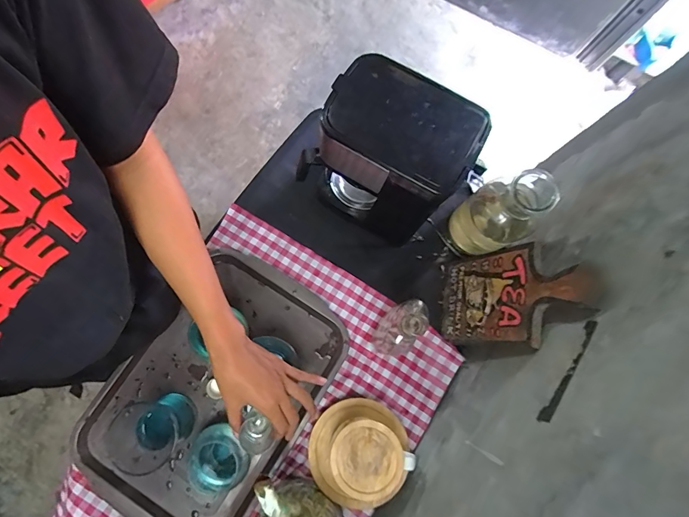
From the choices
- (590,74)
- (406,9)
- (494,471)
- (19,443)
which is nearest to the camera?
(494,471)

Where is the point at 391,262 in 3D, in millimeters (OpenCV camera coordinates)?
(83, 8, 731)

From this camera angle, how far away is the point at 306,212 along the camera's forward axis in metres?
0.716

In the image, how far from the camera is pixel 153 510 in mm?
578

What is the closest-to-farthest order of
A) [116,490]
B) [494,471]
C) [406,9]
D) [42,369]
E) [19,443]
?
[42,369], [494,471], [116,490], [19,443], [406,9]

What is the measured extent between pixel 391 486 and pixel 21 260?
0.508 m

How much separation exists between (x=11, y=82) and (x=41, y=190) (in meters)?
0.074

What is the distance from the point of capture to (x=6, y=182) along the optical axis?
0.217 m

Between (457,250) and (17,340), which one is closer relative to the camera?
(17,340)

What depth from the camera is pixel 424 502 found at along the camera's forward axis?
545 mm

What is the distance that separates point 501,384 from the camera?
559 millimetres

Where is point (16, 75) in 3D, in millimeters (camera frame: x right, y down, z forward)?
(-178, -99, 196)

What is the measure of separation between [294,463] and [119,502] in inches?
10.80

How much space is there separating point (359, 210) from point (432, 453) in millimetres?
406

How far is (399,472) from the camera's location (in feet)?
1.793

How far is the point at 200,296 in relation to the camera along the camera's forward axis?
424mm

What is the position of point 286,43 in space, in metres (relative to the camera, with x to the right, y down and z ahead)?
(-0.242, -0.871, 1.563)

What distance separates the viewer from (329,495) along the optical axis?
0.594 meters

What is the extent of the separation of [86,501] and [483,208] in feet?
2.595

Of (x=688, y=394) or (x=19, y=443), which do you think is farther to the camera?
(x=19, y=443)

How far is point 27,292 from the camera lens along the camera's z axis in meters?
0.284

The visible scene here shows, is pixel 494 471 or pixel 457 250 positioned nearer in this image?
pixel 494 471

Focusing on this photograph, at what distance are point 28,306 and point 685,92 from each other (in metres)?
0.862
